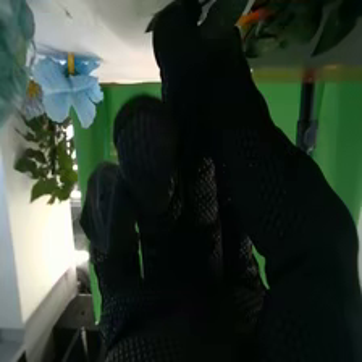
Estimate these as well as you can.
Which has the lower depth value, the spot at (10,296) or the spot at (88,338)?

the spot at (10,296)

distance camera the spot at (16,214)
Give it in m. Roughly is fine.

2.2 m

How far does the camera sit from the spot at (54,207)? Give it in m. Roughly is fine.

2.8 m

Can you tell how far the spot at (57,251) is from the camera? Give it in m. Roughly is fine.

2.8 m

